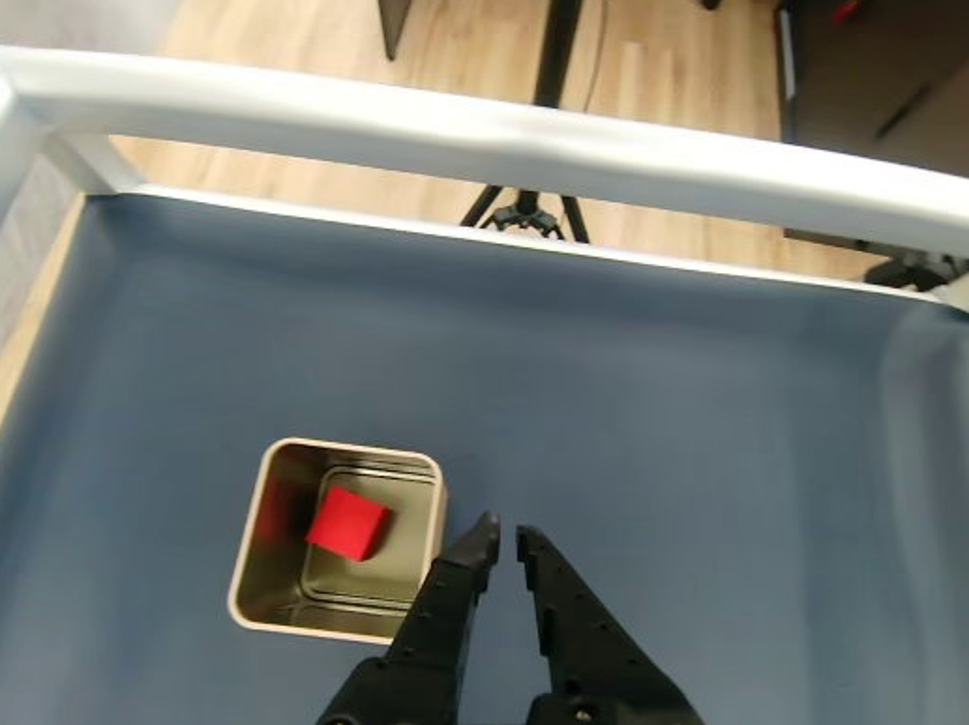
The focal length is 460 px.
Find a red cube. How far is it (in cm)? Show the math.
Position in the image: (347, 525)
Edges: (337, 554), (362, 498)
Apparent size = sqrt((362 - 337)^2 + (554 - 498)^2) = 61 px
Real size: about 3.4 cm
Distance = focal length * real size / apparent size = 460 * 3.4 / 61 = 25.6 cm
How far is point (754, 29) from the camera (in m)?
1.388
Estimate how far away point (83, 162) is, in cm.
30.0
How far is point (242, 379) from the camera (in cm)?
31.5
